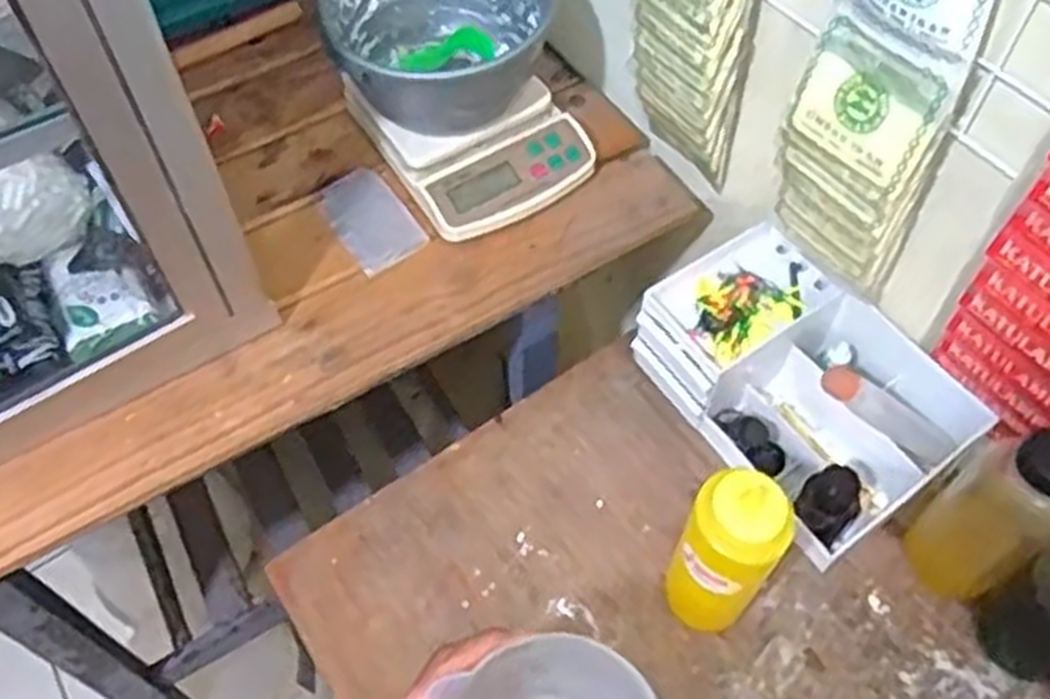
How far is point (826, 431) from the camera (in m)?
0.71
